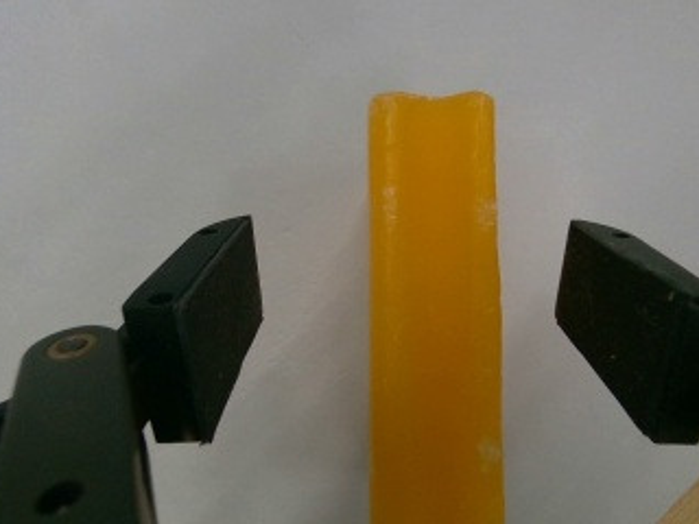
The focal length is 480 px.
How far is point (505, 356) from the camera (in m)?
0.17
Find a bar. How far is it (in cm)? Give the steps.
Pixel: (435, 317)
Opposite edges: (373, 308), (499, 307)
Size in pixels = sqrt((499 - 373)**2 + (308 - 307)**2) = 126 px
Physical size ~ 2.8 cm
Depth = focal length * physical size / size in pixels = 480 * 2.8 / 126 = 10.7 cm
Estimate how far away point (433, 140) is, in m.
0.11
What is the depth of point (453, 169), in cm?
10.6
